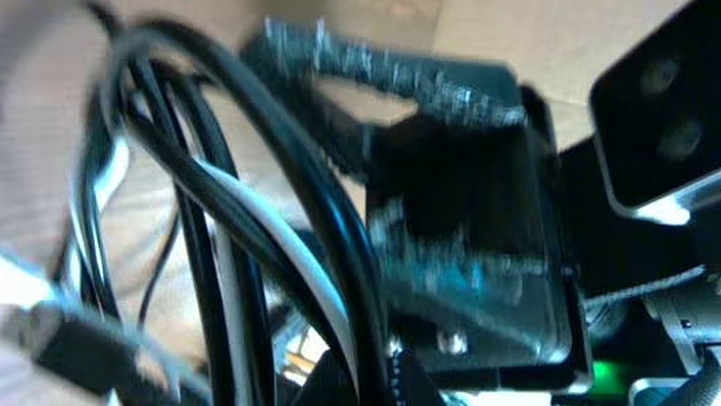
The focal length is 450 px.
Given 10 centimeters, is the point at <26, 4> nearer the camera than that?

no

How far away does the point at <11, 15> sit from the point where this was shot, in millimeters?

about 199 millimeters

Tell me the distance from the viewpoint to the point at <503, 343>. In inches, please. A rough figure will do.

about 4 inches

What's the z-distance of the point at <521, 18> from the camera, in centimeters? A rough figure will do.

about 81 centimeters

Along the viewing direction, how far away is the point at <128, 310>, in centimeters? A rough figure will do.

about 33 centimeters

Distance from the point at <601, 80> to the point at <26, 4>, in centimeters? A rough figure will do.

about 24 centimeters

